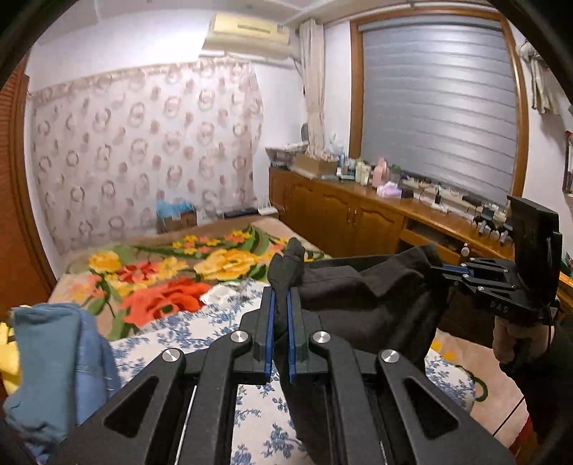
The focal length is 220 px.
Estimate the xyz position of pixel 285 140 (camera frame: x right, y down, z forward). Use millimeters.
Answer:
(32, -1053, 2143)

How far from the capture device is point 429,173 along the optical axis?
1356mm

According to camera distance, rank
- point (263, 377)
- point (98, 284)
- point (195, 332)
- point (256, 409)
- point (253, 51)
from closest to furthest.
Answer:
point (263, 377)
point (256, 409)
point (195, 332)
point (98, 284)
point (253, 51)

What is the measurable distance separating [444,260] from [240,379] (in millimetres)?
1301

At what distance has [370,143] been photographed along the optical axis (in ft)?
5.65

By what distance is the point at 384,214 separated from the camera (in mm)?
1282

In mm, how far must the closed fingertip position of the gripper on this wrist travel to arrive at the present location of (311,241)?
1818

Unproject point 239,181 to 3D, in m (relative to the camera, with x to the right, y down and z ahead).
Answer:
(-0.413, -0.574, 2.054)

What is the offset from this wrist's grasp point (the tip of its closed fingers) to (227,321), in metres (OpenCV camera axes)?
(-0.102, 0.116, 0.262)

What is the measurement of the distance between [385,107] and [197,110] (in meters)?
1.60

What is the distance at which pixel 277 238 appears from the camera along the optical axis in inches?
51.58

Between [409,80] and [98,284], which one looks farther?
[409,80]

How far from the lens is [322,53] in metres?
1.55

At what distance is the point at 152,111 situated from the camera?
54.10 inches

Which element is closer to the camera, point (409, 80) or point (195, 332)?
point (195, 332)

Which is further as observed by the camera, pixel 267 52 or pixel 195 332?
pixel 267 52

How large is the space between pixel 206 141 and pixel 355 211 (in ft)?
4.54

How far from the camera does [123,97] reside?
1.17 metres

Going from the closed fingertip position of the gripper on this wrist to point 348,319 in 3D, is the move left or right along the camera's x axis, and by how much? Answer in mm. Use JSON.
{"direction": "right", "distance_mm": 43}

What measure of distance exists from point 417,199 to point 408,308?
160.1cm

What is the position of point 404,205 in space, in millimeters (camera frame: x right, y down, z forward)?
(777, -228, 1244)

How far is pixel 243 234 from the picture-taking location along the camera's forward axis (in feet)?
4.38

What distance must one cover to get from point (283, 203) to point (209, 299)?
150.3 cm

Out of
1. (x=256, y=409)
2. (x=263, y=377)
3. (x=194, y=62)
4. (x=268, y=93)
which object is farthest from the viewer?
(x=268, y=93)

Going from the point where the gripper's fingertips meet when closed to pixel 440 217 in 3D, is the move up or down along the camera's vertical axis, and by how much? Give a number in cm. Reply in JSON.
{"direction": "up", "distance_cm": 18.0}

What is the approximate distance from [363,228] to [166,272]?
48.35 inches

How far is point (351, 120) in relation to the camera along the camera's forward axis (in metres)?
1.70
